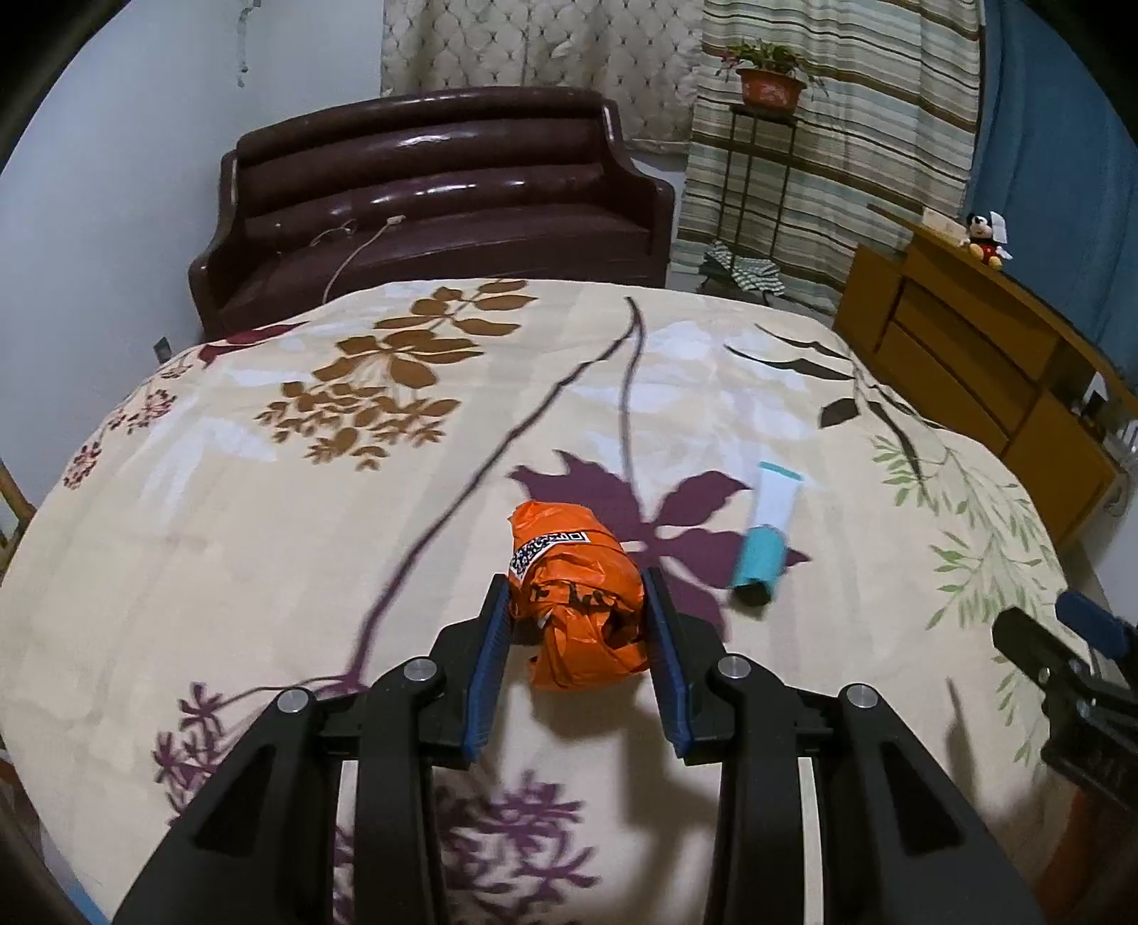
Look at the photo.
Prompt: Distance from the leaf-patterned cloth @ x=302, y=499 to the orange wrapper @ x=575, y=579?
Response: approx 6 inches

